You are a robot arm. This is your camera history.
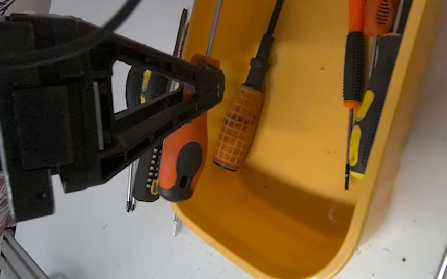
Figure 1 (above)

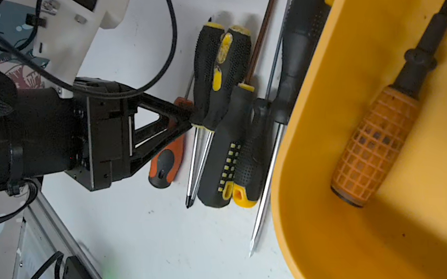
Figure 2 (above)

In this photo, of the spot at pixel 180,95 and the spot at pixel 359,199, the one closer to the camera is the spot at pixel 359,199.
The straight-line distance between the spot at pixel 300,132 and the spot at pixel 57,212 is 46 centimeters.
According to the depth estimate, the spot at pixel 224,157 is 26 centimeters from the camera.
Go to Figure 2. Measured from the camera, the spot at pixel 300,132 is 17 centimeters away.
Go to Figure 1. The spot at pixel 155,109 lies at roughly 18 centimeters from the camera.
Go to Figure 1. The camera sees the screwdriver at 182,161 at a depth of 21 centimeters.
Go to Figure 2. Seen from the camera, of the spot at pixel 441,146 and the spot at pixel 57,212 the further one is the spot at pixel 57,212.
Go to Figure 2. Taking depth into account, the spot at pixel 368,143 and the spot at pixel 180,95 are 21 centimeters apart.
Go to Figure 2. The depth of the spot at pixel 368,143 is 18 centimeters.
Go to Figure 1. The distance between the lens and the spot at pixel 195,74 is 18 centimeters.
